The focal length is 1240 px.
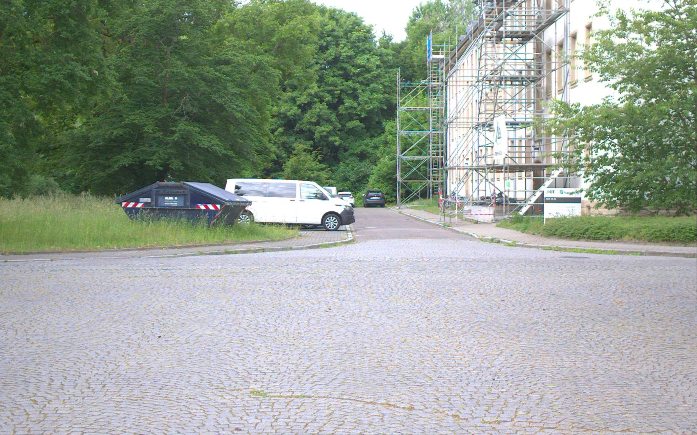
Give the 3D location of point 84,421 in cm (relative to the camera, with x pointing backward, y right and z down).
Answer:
(-811, -171, 135)

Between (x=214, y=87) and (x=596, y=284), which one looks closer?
(x=596, y=284)

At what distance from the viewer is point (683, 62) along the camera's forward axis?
3544 cm

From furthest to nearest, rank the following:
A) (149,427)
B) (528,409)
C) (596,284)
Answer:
1. (596,284)
2. (528,409)
3. (149,427)

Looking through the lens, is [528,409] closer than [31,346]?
Yes

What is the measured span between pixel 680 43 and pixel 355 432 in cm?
3296

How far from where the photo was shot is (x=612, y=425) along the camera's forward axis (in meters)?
8.11

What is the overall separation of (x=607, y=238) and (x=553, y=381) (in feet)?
84.8

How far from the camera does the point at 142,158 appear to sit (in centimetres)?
6275

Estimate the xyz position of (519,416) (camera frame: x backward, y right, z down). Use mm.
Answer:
(-8362, 1164, 1360)

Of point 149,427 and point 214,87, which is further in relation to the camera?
point 214,87

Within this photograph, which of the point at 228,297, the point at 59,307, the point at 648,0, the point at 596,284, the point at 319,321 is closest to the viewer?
the point at 319,321

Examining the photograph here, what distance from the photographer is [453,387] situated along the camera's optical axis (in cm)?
938

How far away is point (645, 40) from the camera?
4168 cm

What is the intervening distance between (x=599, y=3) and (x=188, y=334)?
3703 cm

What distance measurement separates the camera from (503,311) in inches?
605

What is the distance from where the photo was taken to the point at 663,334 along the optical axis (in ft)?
43.2

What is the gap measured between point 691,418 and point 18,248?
23.6 metres

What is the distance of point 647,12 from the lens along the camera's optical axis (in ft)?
137

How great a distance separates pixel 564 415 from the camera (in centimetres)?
841

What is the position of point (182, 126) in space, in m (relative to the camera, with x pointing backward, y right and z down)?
(-62.09, -8.18, -4.30)

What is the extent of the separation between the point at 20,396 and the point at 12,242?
22.0 metres

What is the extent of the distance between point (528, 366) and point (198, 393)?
10.0ft
